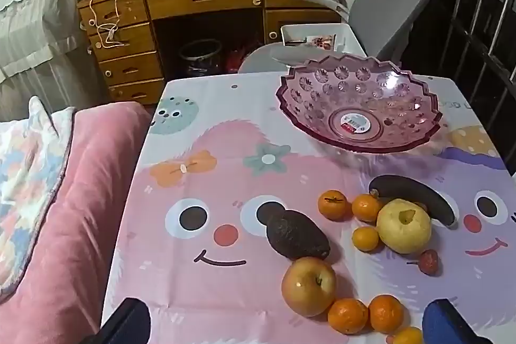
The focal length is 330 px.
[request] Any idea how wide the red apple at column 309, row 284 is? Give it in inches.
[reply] 2.4 in or so.
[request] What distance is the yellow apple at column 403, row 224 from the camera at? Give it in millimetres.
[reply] Maybe 385 mm.
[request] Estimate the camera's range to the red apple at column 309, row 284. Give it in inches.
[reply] The red apple at column 309, row 284 sits about 13.4 in away.
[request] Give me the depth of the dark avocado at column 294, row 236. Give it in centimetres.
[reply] Roughly 38.1 cm.
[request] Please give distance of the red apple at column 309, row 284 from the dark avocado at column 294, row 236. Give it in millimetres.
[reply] That's roughly 65 mm.
